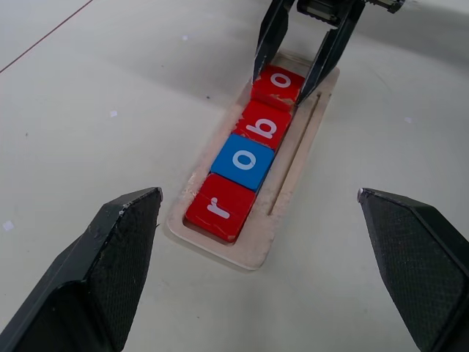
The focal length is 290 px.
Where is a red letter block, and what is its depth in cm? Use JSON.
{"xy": [262, 124], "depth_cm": 19.2}
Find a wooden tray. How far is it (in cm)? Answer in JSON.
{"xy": [248, 253], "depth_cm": 15.9}
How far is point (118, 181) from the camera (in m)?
0.18
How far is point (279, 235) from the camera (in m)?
0.17
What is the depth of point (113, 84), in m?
0.21
